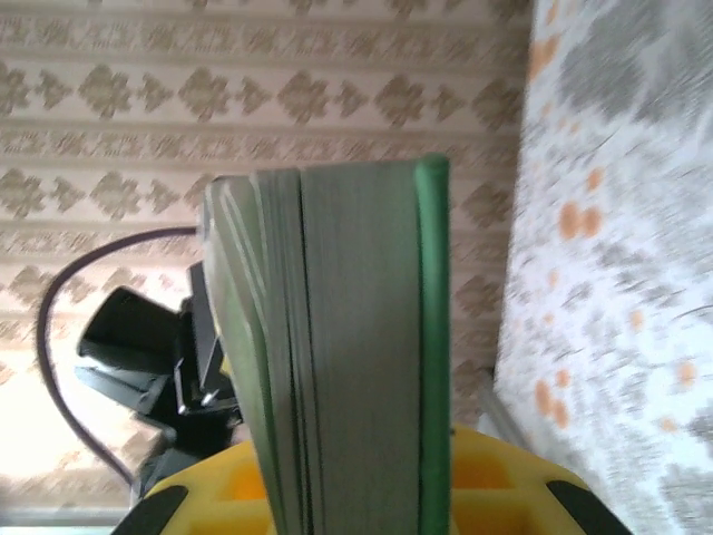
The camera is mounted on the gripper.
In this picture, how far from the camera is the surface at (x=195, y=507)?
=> Approx. 60 mm
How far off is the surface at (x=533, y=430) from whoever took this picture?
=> Approx. 517 mm
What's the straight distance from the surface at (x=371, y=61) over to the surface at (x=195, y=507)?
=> Approx. 618 mm
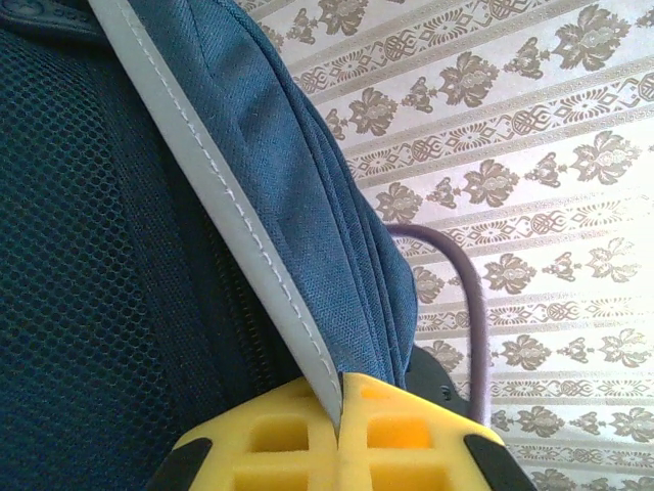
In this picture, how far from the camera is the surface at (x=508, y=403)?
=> Approx. 678 mm
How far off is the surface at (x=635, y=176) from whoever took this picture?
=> Approx. 487 mm
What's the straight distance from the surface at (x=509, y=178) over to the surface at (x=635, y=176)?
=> Approx. 143 mm
